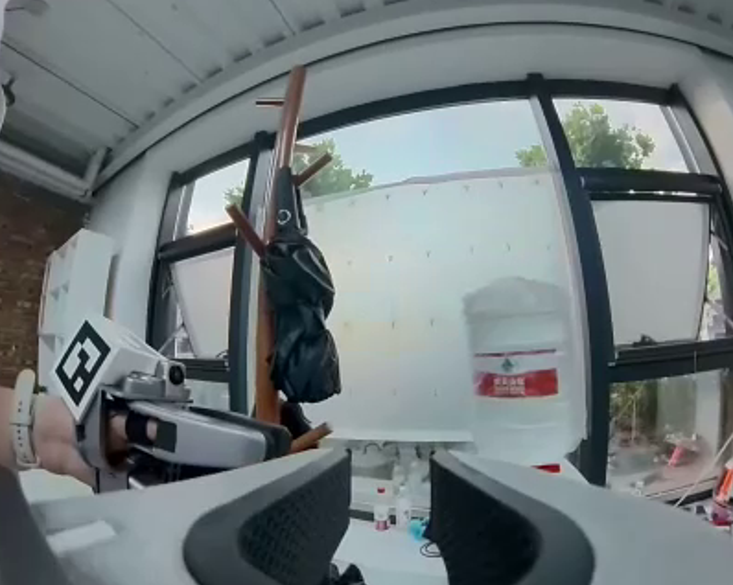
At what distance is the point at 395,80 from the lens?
1309mm

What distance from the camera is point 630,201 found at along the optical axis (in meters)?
0.942

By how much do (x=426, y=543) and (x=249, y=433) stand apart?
1.085 metres

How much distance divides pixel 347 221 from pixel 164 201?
5.247 feet

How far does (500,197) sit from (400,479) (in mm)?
1332

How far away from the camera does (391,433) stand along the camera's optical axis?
1131 millimetres

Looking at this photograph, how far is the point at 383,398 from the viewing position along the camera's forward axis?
3.839 feet

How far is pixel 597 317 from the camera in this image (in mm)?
873

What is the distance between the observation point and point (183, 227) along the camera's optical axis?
1.933 m

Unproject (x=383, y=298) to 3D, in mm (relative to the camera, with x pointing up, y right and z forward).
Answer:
(-29, 78, 1257)

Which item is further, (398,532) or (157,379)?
(398,532)

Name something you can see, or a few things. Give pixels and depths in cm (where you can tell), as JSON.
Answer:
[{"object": "water bottle", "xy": [520, 348]}, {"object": "umbrella", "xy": [299, 311], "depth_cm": 32.8}, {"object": "whole coat rack", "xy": [293, 113], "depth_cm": 46.5}, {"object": "windows", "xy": [437, 273]}]

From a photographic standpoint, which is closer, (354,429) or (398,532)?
(398,532)

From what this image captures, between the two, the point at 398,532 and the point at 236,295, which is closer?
the point at 398,532

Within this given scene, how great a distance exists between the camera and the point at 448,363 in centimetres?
110.1

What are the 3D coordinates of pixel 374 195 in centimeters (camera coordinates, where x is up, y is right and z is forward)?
(49.3, 3.7, 138.9)

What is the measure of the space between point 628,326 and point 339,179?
159.8cm

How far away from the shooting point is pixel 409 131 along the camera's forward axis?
1.404m
